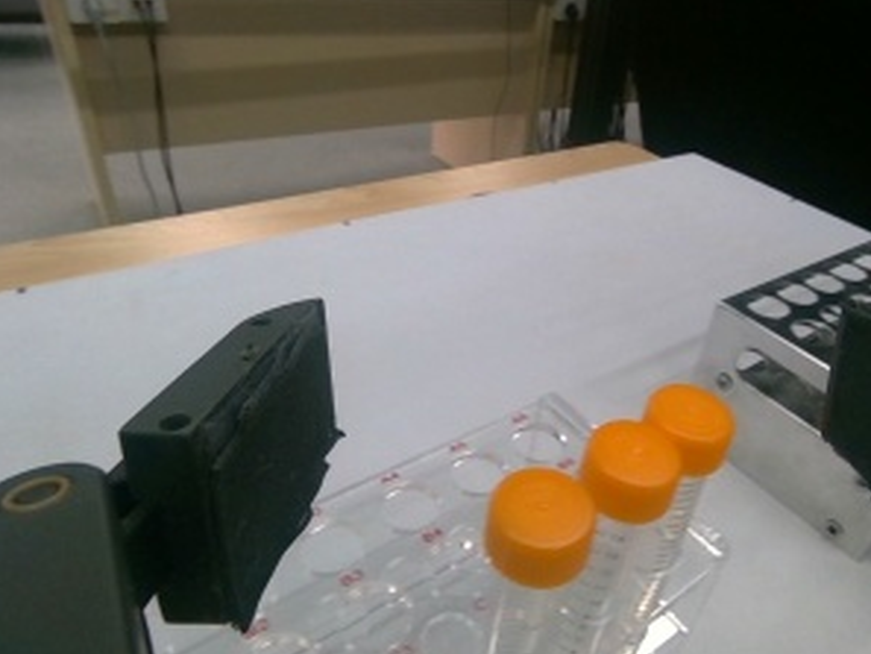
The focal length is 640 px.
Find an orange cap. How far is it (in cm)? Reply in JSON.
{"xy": [541, 508], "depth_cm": 11.9}
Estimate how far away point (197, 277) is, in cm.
39.1
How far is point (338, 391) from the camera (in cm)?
32.0
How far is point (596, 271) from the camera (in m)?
0.45
